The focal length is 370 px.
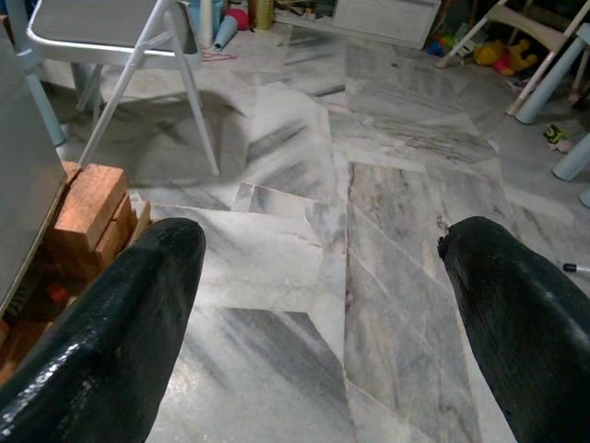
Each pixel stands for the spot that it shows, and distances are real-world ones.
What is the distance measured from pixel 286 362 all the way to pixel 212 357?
0.545 ft

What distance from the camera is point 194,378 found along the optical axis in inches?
31.52

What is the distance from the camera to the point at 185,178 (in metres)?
1.18

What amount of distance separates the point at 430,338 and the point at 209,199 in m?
0.73

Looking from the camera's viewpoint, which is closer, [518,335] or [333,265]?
[518,335]

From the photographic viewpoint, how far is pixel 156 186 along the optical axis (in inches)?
44.83

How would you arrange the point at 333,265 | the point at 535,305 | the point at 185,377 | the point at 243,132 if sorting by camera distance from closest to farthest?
the point at 535,305 → the point at 185,377 → the point at 333,265 → the point at 243,132

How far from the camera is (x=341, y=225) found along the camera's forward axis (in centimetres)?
115.6

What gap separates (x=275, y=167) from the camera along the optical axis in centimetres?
128.6

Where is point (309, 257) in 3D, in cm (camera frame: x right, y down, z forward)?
(4.3, 11.1, 105.5)

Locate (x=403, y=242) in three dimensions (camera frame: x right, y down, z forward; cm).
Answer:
(33.7, 7.6, 115.2)

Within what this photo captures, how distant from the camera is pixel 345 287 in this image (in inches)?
39.64

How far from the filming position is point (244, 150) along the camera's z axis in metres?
1.32

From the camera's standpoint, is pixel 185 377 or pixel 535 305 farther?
pixel 185 377

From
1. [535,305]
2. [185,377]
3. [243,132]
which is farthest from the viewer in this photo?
[243,132]

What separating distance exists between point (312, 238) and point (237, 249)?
0.22 meters

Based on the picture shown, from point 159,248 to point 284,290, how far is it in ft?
3.00

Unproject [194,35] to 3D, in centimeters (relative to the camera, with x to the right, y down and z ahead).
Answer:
(-26.8, -48.8, 100.2)

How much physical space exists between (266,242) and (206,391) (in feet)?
1.38

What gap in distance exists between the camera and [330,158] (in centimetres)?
137.3

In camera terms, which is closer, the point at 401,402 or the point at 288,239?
the point at 401,402

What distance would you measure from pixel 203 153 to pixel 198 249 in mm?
1235

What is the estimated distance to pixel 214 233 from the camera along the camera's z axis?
3.475ft
